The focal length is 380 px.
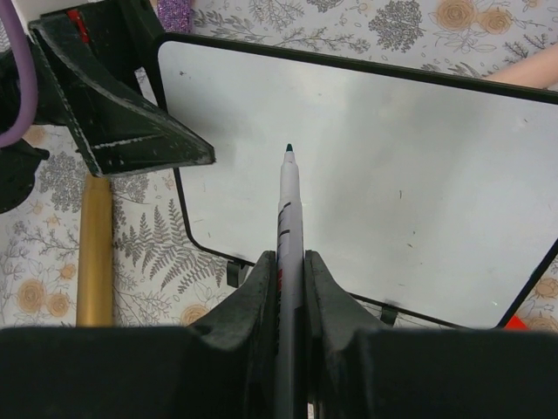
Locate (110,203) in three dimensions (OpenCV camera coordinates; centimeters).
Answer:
(-19.3, -0.6, 43.8)

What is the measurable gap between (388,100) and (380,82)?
0.042 feet

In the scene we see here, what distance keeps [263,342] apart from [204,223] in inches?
11.17

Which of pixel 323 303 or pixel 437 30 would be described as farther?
pixel 437 30

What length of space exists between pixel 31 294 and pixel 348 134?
0.423 m

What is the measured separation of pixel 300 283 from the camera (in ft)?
0.397

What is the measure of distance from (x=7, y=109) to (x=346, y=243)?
11.00 inches

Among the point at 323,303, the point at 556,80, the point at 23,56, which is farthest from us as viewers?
the point at 556,80

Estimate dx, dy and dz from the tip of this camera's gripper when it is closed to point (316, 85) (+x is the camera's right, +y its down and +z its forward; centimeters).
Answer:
(1.9, -10.1, 9.6)

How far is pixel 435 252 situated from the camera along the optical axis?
302 mm

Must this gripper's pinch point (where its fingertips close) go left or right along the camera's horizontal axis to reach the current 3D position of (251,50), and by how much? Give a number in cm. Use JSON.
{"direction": "left", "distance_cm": 2.2}

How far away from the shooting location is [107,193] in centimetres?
43.8

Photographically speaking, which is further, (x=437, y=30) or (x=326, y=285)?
(x=437, y=30)

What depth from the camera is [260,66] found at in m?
0.247

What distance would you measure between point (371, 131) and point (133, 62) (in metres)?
0.187

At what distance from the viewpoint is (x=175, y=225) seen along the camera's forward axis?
0.426m

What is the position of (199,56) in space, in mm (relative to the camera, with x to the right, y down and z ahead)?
(-53, -102, 255)

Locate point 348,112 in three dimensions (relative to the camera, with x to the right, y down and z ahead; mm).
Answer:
(46, -65, 250)

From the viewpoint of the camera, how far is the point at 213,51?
0.249 meters

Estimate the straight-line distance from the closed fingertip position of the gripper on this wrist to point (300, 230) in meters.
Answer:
0.014

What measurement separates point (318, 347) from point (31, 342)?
50mm

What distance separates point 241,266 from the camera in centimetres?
37.1

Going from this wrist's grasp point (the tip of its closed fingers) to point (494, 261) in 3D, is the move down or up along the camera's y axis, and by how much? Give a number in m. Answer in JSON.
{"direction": "down", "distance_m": 0.021}

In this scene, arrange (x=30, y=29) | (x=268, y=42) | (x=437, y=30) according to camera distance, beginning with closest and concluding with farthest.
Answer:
1. (x=30, y=29)
2. (x=437, y=30)
3. (x=268, y=42)

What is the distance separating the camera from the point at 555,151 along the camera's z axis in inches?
8.66

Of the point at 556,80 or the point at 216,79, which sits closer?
the point at 216,79

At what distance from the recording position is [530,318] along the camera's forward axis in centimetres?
32.8
